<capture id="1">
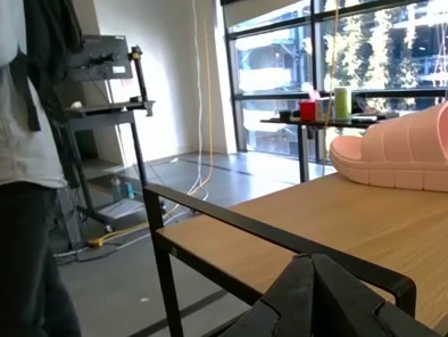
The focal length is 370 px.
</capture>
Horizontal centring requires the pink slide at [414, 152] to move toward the left.
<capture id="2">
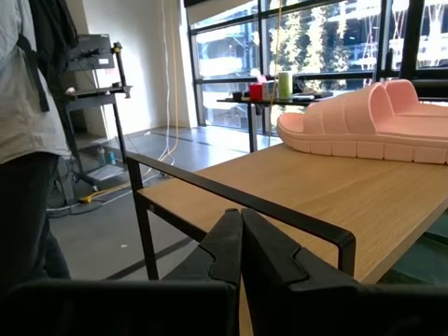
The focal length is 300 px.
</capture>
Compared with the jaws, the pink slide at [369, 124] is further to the right in the image.
